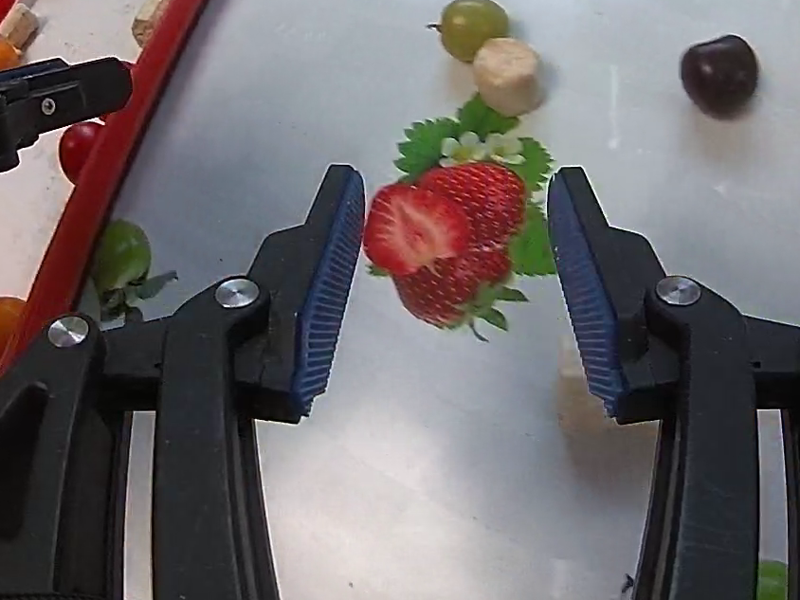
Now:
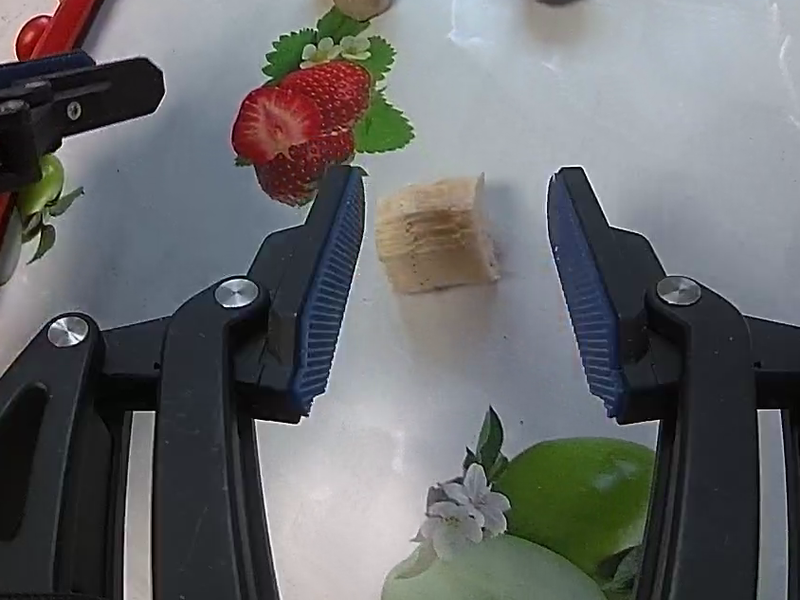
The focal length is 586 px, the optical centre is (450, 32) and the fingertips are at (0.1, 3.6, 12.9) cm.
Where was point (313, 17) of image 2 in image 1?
[450, 104]
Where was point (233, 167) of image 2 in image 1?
[366, 276]
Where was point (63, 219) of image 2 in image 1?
[152, 302]
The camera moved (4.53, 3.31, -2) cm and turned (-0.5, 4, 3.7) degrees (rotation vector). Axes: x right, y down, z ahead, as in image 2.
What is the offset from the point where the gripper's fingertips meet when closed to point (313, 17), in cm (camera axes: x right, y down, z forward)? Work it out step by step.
Match in image 1: (450, 104)
Lens distortion: small
Without the rotation = (450, 104) rotated by (0.5, -4, -3.7) degrees = (414, 100)
Shift in x = 414 - 313 = 101 px
Pixels from centre = 414 - 450 = -36 px
Depth = (focal length * move right - pixels from centre * move ahead) / shift = (586 * 4.53 - (-36) * (-2)) / 101 = (2654.58 - 72) / 101 = 2582.58 / 101 = 25.6 cm
Right of the camera = (x - centre x) * depth / focal length = (313 - 450) * 25.6 / 586 = -6.0 cm
Down from the camera = (y - centre y) * depth / focal length = (17 - 32) * 25.6 / 586 = -0.7 cm
From the fingertips = (right, down, depth) - fingertips = (-6.0, -0.7, 25.6) - (0.1, 3.6, 12.9) = (-6.1, -4.3, 12.7) cm
Is that point where the fingertips would close? no
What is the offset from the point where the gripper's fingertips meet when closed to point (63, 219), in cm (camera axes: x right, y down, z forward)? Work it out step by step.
Match in image 1: (152, 302)
Lens distortion: too large to triangulate
Estimated depth ~ 20.7 cm
Right of the camera ~ -17.1 cm
Down from the camera ~ 8.3 cm
From the fingertips = (right, down, depth) - fingertips = (-17.1, 8.3, 20.7) - (0.1, 3.6, 12.9) = (-17.2, 4.7, 7.8) cm
Is that point where the fingertips would close? no
